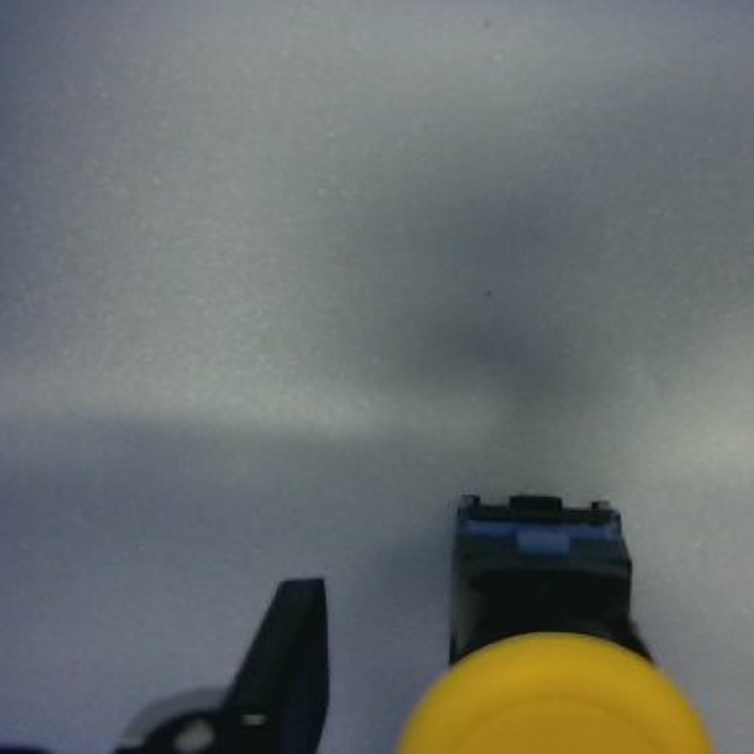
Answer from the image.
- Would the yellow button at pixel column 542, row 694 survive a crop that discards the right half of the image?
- no
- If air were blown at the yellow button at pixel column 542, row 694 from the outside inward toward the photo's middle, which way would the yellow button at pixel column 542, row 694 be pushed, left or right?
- left
